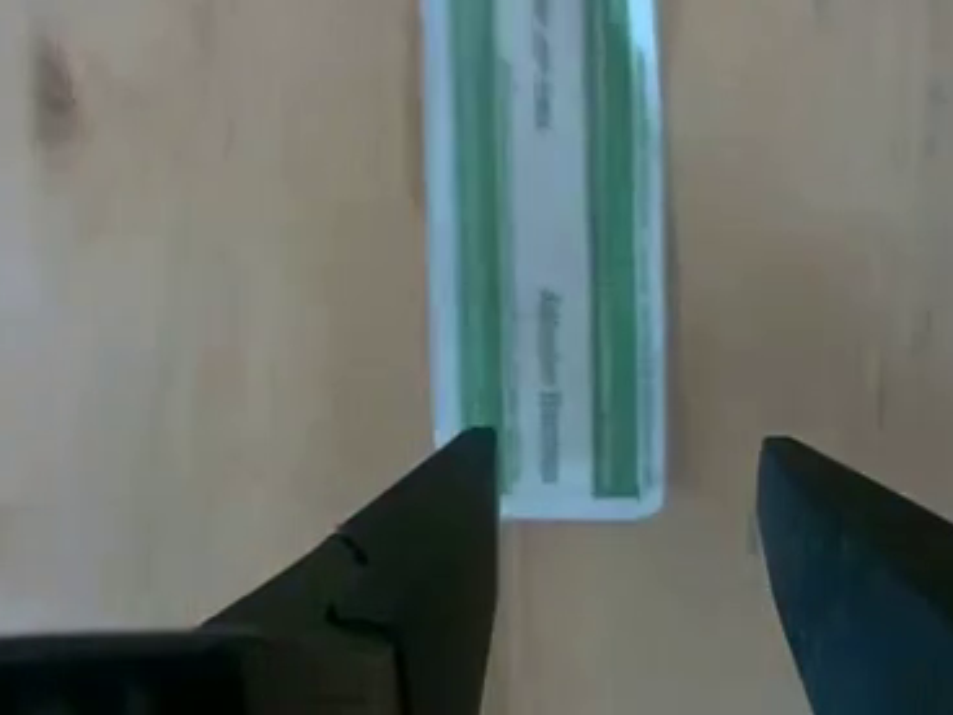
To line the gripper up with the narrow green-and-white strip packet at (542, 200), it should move 1.3 cm left and 3.0 cm up.
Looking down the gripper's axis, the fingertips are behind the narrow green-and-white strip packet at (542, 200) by 2.8 cm.
